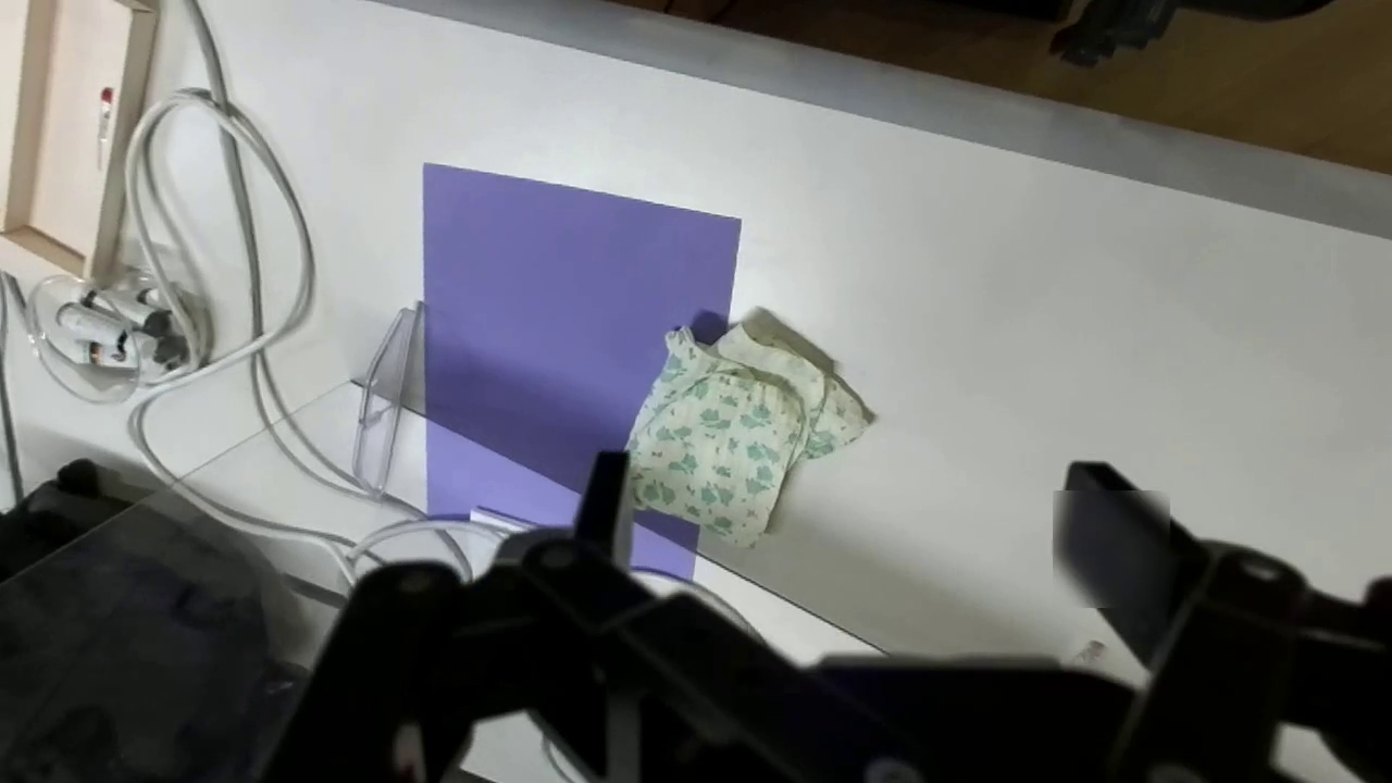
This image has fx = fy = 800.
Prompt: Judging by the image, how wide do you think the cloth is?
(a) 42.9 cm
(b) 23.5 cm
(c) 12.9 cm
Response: (c) 12.9 cm

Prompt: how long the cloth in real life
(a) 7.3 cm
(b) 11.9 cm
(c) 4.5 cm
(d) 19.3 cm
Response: (d) 19.3 cm

